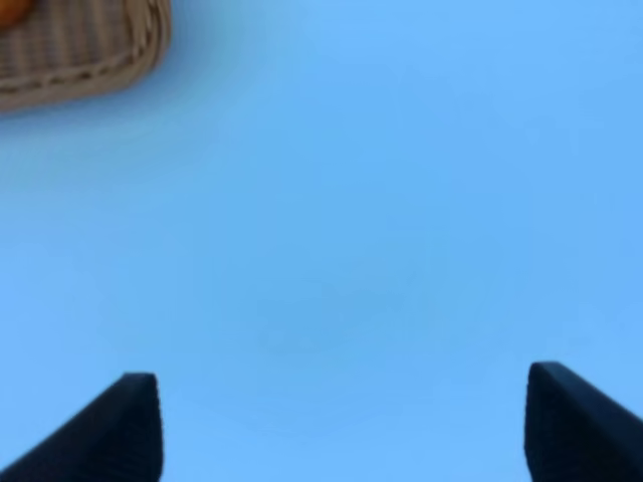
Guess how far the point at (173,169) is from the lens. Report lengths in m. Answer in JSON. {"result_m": 0.401}
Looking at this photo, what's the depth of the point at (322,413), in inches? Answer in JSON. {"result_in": 15.0}
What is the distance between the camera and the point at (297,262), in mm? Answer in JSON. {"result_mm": 397}
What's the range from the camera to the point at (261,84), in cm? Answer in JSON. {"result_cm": 41.3}
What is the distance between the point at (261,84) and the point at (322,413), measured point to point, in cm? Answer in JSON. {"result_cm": 21.9}
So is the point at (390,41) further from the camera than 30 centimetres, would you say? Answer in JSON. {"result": true}
